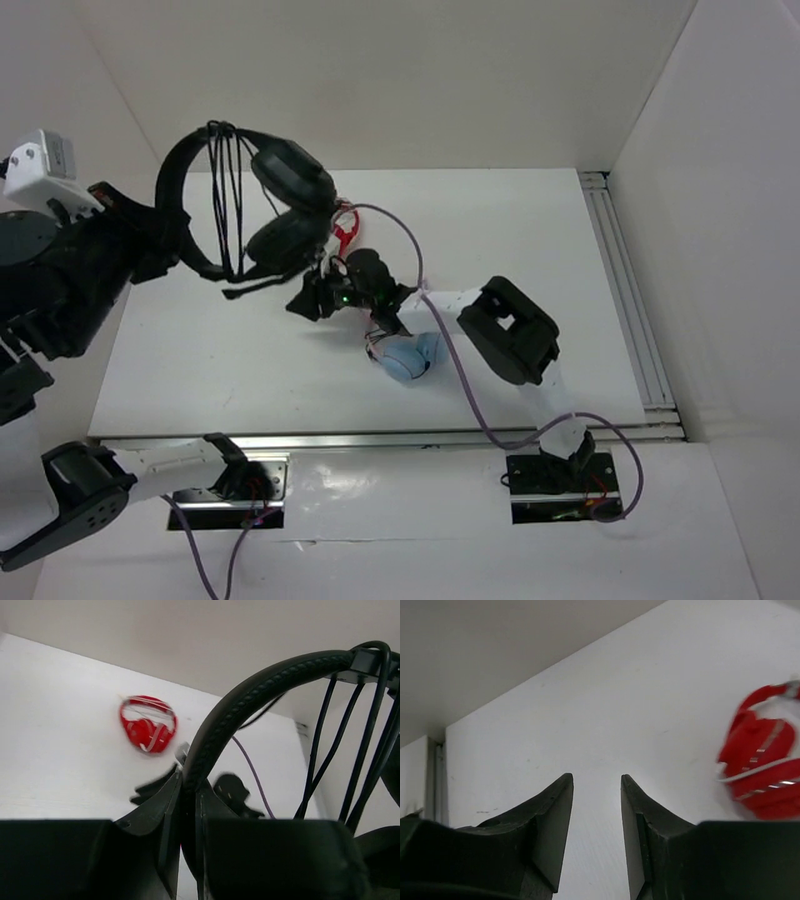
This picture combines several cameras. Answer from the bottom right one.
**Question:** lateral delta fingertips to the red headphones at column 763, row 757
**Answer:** 160 mm right

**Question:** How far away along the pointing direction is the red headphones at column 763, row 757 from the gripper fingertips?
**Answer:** Approx. 67 mm

